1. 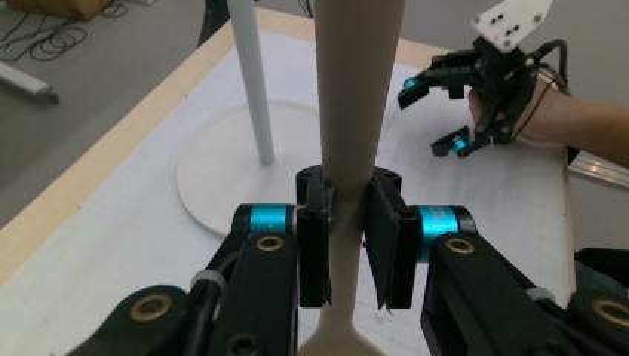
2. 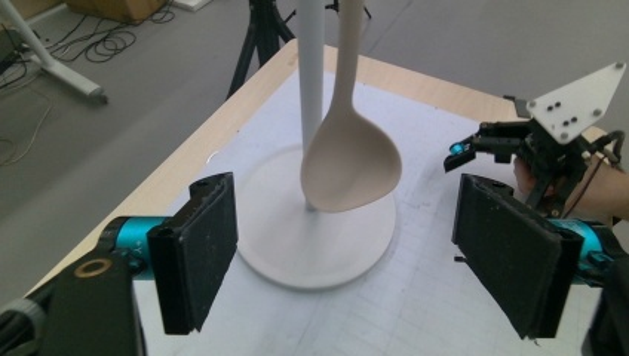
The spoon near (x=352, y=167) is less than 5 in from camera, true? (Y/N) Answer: N
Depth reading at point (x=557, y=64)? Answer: about 67.4 in
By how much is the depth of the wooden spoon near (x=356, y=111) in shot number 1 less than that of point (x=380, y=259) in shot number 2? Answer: 11.7 in
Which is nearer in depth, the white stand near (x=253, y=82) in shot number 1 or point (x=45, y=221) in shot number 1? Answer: the white stand near (x=253, y=82) in shot number 1
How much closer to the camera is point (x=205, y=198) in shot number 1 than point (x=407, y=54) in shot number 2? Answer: 54.8 in
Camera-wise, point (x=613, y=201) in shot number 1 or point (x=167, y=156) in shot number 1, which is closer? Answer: point (x=167, y=156) in shot number 1
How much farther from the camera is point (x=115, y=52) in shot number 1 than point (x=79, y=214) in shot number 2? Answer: 17.7 in
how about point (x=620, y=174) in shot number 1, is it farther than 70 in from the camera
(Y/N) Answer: N
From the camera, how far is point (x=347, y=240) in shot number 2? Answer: about 14.9 in
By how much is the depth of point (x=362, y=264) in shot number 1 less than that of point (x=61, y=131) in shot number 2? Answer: 40.7 in
